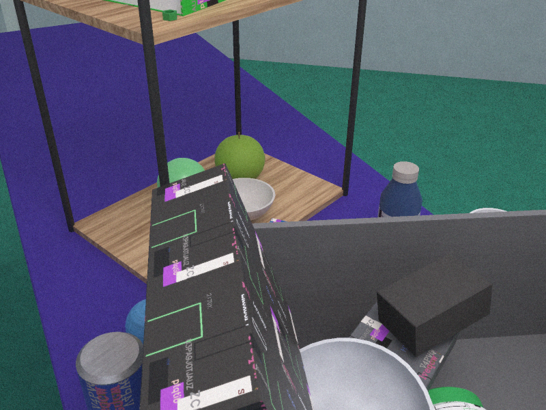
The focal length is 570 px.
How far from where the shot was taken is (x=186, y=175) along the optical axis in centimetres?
78.4

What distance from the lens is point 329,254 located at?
547 mm

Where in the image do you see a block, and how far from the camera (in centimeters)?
(433, 303), 46.0 centimeters

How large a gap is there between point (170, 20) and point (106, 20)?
6.0 centimetres

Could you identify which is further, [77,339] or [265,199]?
[265,199]

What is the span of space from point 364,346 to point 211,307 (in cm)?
20.4

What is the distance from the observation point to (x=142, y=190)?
0.87 metres

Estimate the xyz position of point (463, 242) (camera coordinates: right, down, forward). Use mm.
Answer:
(186, 36, 554)

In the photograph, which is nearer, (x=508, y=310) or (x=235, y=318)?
(x=235, y=318)

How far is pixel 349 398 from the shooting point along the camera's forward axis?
0.47 meters

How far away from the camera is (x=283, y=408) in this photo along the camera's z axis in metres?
0.29

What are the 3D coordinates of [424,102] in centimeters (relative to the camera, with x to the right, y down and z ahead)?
(74.4, -50.0, 277.9)

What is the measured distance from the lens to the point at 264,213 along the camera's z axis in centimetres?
79.7

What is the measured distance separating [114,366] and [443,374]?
1.127ft

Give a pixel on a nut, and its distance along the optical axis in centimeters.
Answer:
(169, 15), 52.5 centimeters

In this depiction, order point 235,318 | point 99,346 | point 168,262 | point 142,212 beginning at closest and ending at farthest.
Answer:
point 235,318 → point 168,262 → point 99,346 → point 142,212

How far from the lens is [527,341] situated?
0.63 m

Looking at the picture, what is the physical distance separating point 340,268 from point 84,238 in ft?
1.30

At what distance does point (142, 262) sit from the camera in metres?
0.73
